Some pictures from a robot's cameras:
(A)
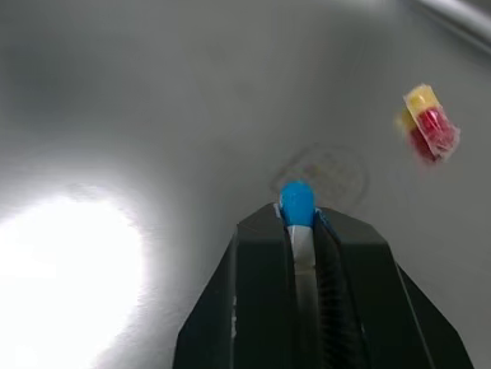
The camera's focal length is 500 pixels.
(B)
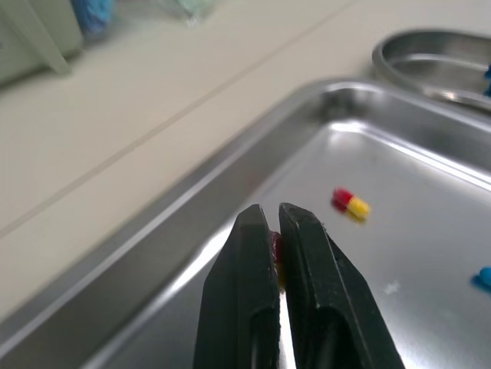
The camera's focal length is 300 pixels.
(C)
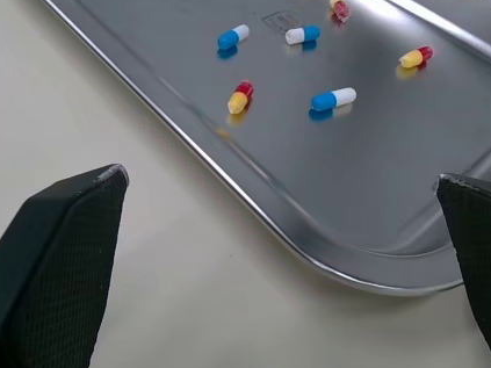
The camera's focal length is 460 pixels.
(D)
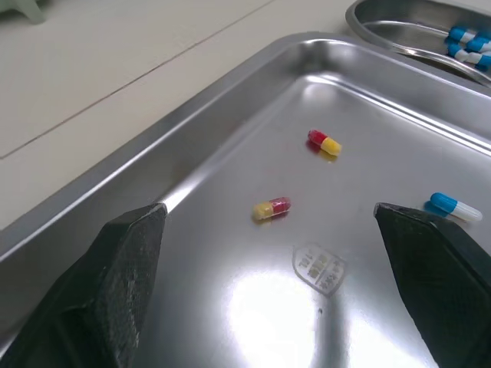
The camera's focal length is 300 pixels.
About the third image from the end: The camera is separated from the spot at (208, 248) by 14 centimetres.
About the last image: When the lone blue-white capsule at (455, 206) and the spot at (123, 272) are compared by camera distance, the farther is the lone blue-white capsule at (455, 206).
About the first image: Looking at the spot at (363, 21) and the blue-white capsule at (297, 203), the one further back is the spot at (363, 21).
